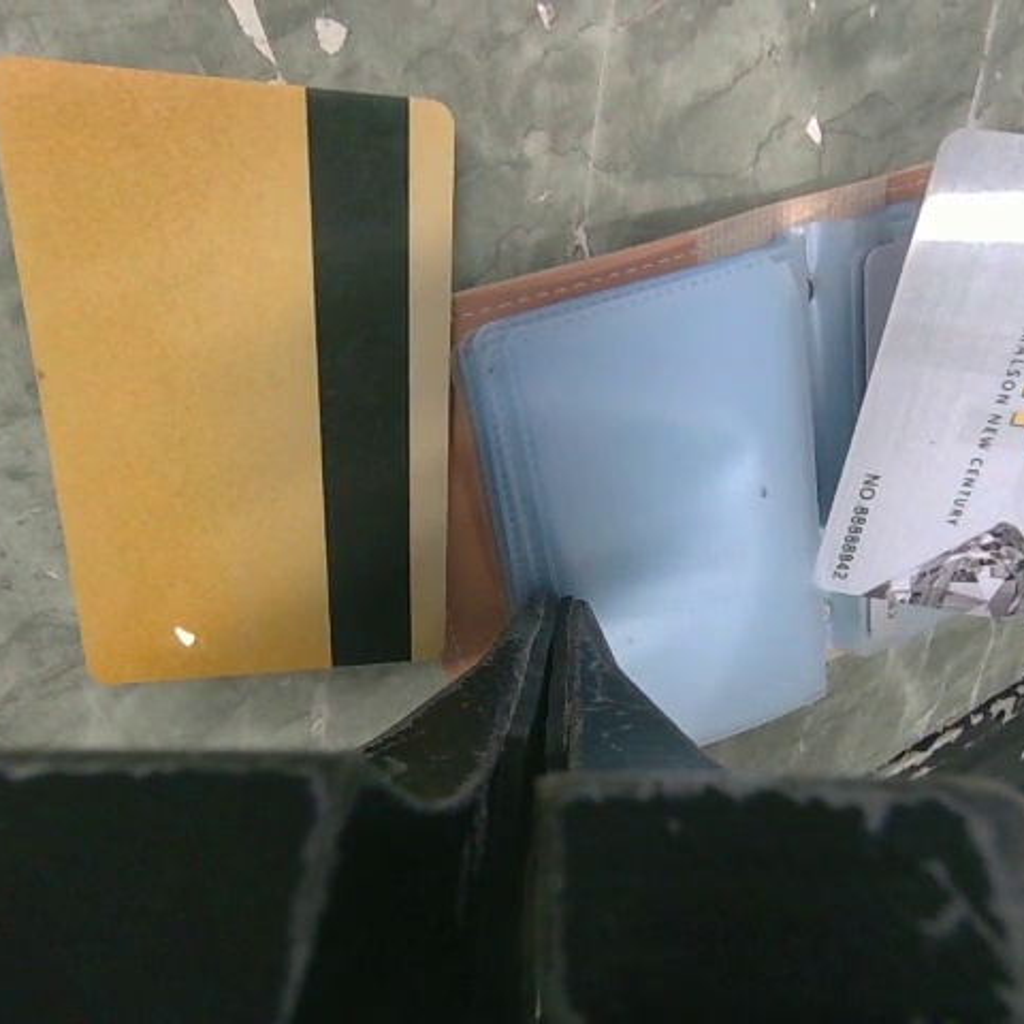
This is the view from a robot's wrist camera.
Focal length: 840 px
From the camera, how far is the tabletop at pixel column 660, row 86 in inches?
Approximately 5.1in.

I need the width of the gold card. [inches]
roughly 2.2in

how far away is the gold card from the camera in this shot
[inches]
Looks like 4.5in.

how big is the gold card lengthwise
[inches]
It comes to about 3.3in.

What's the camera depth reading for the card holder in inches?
The card holder sits about 5.5in away.

